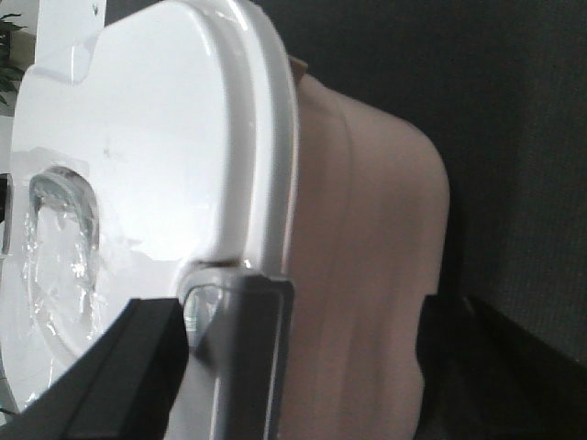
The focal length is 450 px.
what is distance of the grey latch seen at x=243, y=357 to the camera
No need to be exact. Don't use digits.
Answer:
Ninety-seven millimetres
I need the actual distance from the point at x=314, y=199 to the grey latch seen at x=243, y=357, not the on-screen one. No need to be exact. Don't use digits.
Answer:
Fifty millimetres
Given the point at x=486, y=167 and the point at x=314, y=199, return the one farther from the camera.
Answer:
The point at x=486, y=167
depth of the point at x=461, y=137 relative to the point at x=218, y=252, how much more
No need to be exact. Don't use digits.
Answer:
One hundred sixteen millimetres
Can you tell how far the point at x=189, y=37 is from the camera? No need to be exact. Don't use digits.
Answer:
One hundred sixteen millimetres
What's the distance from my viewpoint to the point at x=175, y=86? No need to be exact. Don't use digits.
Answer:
One hundred twenty millimetres
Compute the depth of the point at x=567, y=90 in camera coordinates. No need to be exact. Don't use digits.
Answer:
One hundred ninety millimetres
